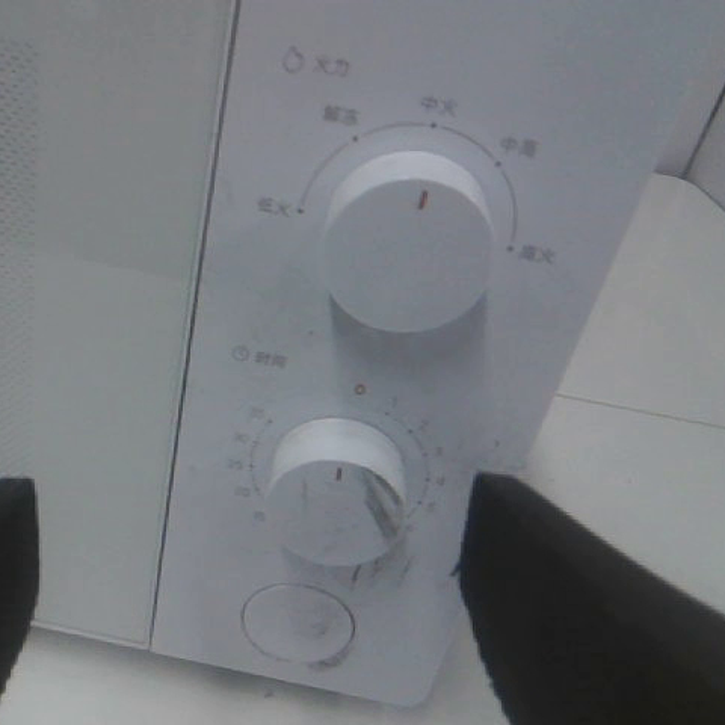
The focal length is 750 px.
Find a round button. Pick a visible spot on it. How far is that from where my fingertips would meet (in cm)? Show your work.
Where the fingertips would meet: at (253, 530), depth: about 12.0 cm
Round button: at (296, 621), depth: about 24.2 cm
Forward = object depth - fingertip depth = 24.2 - 12.0 = 12.2 cm
Right of the fingertips: about 1.4 cm
Down from the fingertips: about 6.0 cm
Distance = sqrt(forward^2 + right^2 + down^2) = sqrt(12.2^2 + 1.4^2 + 6.0^2) = 13.7 cm
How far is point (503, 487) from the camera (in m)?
0.111
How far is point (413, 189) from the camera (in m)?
0.154
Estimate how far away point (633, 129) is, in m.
0.159
